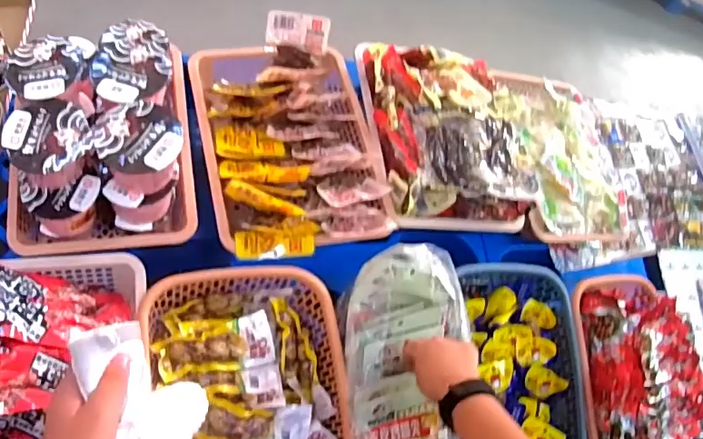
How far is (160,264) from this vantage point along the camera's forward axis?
0.725m

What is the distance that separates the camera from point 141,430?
0.366 metres

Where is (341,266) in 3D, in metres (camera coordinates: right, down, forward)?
(-0.015, 0.068, 0.819)

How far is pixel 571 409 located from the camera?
805 millimetres

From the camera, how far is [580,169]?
0.986 metres

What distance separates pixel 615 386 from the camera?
2.518ft

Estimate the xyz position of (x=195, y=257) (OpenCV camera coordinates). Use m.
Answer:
(-0.212, 0.052, 0.740)

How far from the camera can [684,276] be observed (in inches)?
45.18

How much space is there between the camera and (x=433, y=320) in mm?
728

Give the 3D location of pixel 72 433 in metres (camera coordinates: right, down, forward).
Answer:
(-0.179, 0.140, 0.314)

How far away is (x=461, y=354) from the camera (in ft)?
2.002

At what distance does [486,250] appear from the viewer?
0.946 meters
